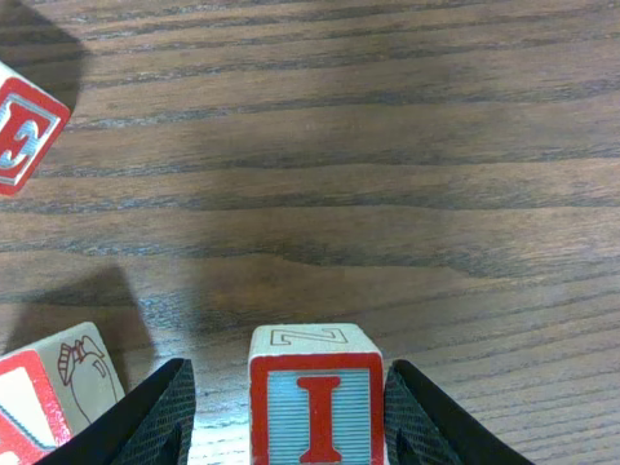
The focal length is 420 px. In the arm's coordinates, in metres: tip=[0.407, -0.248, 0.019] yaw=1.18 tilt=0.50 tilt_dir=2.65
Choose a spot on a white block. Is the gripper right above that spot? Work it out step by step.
White block: at (8, 411)
Going straight down, the gripper lands at: (282, 381)
Gap right in the picture ≈ -0.059 m
Gap up in the picture ≈ -0.005 m
Picture right, in the arm's axes = (cos(yaw), sin(yaw)) = (cos(1.18), sin(1.18)) = (0.381, 0.925)
Picture up, in the arm's axes = (-sin(yaw), cos(yaw)) = (-0.925, 0.381)
Move = gap right × picture right + gap up × picture up = -0.059 × (0.381, 0.925) + (-0.005) × (-0.925, 0.381) = (-0.018, -0.056) m
Goal = tip + move = (0.407, -0.248) + (-0.018, -0.056) = (0.389, -0.304) m
Distance to move = √((-0.018)² + (-0.056)²) = 0.059 m
Lined up (within 0.02 m)? 0.059 ≥ 0.02, so no
